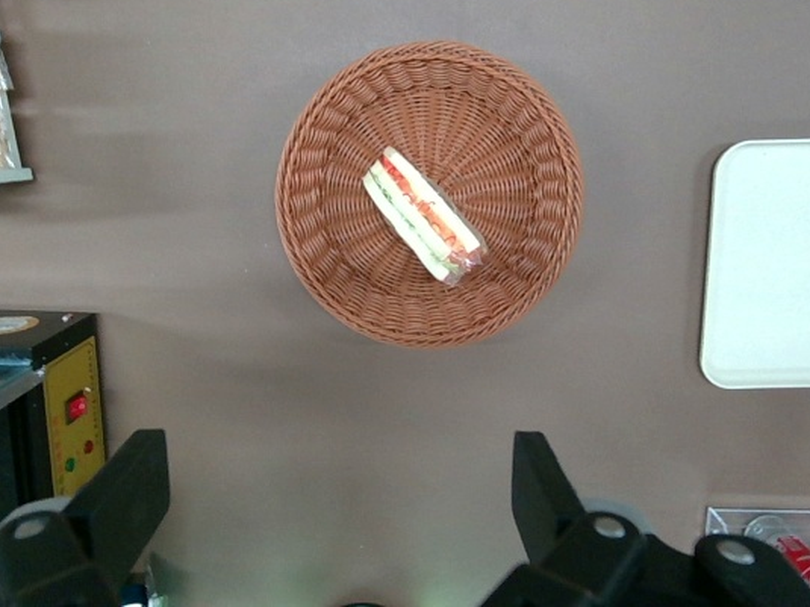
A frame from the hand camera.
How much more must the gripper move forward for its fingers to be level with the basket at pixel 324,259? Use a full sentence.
The gripper's remaining advance to be level with the basket at pixel 324,259 is 44.3 centimeters.
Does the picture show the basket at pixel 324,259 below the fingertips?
No.
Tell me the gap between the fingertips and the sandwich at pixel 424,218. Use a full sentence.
The straight-line distance between the gripper tips and the sandwich at pixel 424,218 is 37.2 centimeters.
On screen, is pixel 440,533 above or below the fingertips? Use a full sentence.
Pixel 440,533 appears below the fingertips in the photo.
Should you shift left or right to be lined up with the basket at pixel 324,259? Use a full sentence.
From the hand's current position, the basket at pixel 324,259 is to the left.
